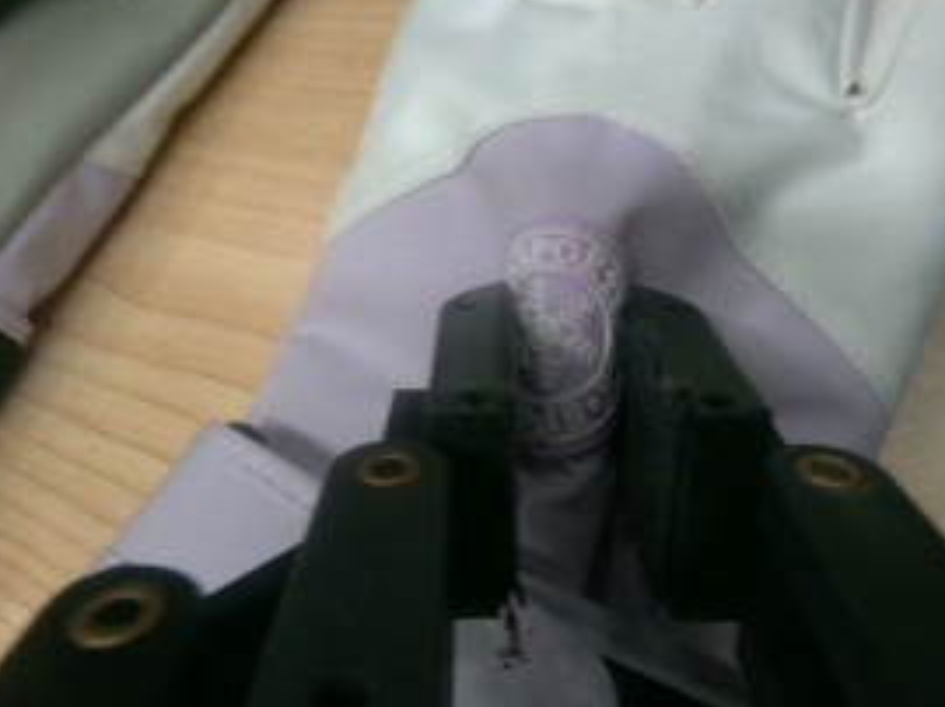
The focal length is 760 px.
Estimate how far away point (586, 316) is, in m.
0.094
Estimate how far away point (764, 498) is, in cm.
7.0
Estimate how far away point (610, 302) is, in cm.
9.6
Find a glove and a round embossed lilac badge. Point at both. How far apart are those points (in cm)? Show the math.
Glove: at (12, 36), depth ≈ 17.8 cm
Round embossed lilac badge: at (565, 257), depth ≈ 9.7 cm
Difference in the image plane ≈ 13.6 cm
Depth difference = 17.8 - 9.7 = 8.1 cm
Straight-line distance = √(difference in the image plane² + depth difference²) = √(13.6² + 8.1²) = 15.8 cm
